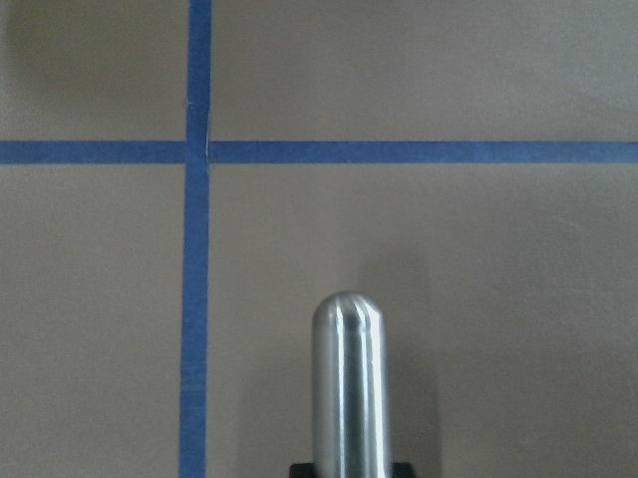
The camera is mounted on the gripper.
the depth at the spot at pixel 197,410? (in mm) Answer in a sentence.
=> The camera is separated from the spot at pixel 197,410 by 172 millimetres.
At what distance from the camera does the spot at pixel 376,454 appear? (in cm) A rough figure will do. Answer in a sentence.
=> The distance between the lens and the spot at pixel 376,454 is 16 centimetres.
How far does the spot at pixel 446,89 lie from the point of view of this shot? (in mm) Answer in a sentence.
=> From the lens, the spot at pixel 446,89 is about 199 millimetres away.
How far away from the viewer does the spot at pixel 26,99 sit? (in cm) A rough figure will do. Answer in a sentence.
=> The spot at pixel 26,99 is at a depth of 19 centimetres.
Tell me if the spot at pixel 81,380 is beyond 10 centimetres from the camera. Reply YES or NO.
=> YES
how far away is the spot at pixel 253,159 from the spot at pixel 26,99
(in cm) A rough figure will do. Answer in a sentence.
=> The distance from the spot at pixel 26,99 to the spot at pixel 253,159 is 10 centimetres.
